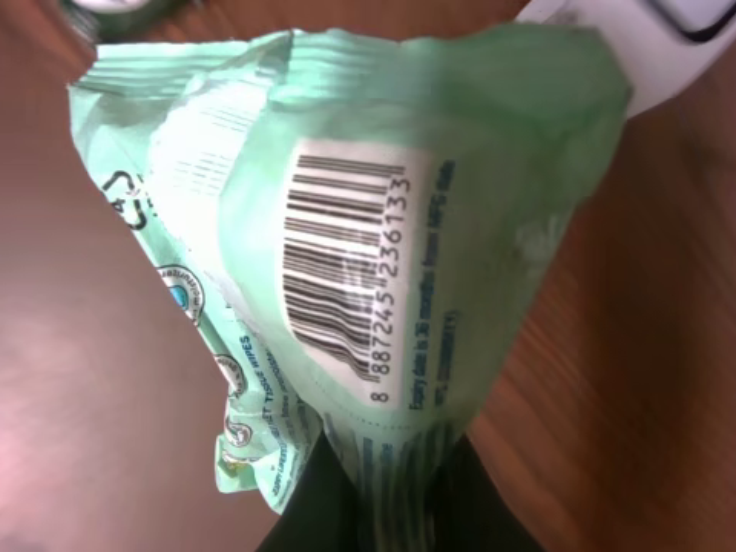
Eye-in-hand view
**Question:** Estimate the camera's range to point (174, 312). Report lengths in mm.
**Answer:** Point (174, 312) sits about 265 millimeters away.

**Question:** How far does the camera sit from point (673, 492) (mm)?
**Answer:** Point (673, 492) sits about 333 millimeters away.

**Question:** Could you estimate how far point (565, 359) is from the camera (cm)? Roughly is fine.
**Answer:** I'd say 31 centimeters.

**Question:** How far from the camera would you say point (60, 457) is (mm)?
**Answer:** Point (60, 457) sits about 259 millimeters away.

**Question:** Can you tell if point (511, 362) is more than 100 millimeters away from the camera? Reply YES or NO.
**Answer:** YES

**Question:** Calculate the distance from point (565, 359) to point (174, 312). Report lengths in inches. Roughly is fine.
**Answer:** Just about 9 inches.

